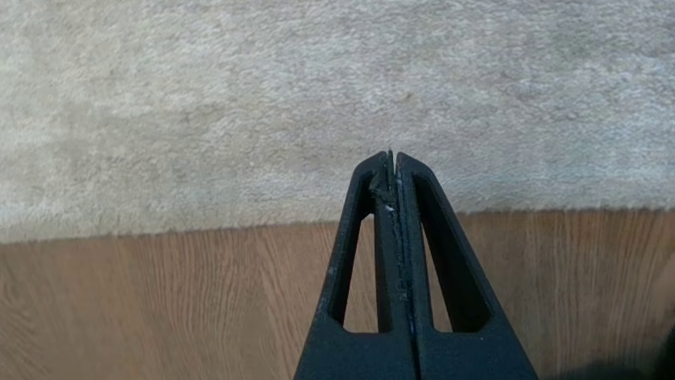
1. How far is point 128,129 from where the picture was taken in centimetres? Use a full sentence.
Relative to the camera, point 128,129 sits at a depth of 47.0cm.
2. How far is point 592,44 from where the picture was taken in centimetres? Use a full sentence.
Relative to the camera, point 592,44 sits at a depth of 41.3cm.
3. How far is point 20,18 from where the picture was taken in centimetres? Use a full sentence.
Relative to the camera, point 20,18 sits at a depth of 43.6cm.
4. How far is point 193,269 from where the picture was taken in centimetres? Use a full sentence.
Relative to the camera, point 193,269 sits at a depth of 53.3cm.
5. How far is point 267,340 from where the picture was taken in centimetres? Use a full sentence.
Relative to the camera, point 267,340 sits at a depth of 56.3cm.
